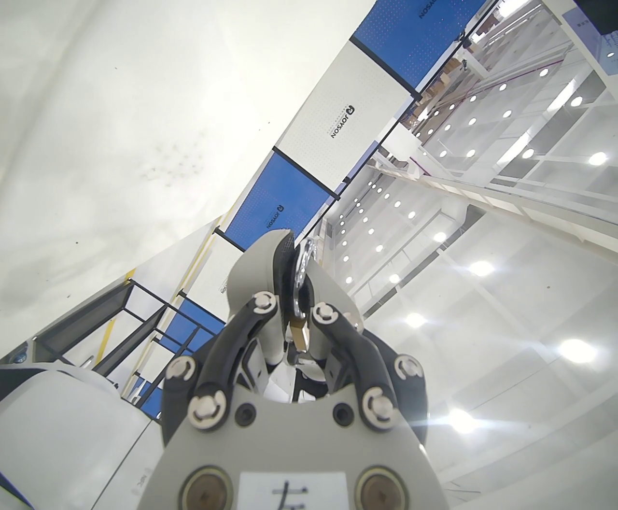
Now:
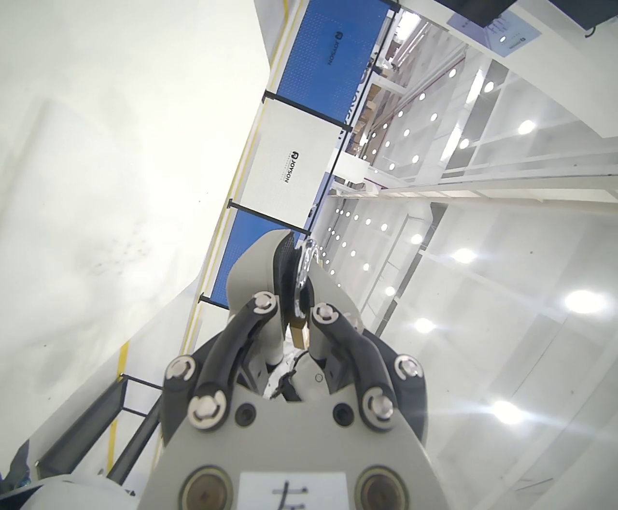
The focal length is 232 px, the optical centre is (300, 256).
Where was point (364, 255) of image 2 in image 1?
[381, 236]
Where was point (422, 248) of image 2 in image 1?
[441, 247]
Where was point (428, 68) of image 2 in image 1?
[519, 58]
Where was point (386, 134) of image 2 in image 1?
[450, 116]
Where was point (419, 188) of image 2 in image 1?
[463, 186]
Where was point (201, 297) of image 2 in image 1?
[216, 229]
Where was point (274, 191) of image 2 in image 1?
[317, 143]
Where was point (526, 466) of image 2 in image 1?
[461, 473]
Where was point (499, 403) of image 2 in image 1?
[458, 411]
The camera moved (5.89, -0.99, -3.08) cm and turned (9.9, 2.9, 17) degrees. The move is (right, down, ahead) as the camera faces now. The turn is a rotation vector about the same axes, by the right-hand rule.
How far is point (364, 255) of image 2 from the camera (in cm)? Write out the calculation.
Match in image 1: (381, 236)
Lens distortion: small
With the camera's turn undone = (381, 236) rotated by (-9.9, -2.9, -17) degrees = (364, 255)
Shift in x = 364 - 364 = 0 px, too small to triangulate
Estimated depth ≈ 1175.6 cm
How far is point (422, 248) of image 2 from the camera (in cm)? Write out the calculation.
Match in image 1: (441, 247)
Lens distortion: small
With the camera's turn undone = (441, 247) rotated by (-9.9, -2.9, -17) degrees = (422, 248)
Shift in x = 422 - 422 = 0 px, too small to triangulate
Estimated depth ≈ 985.2 cm
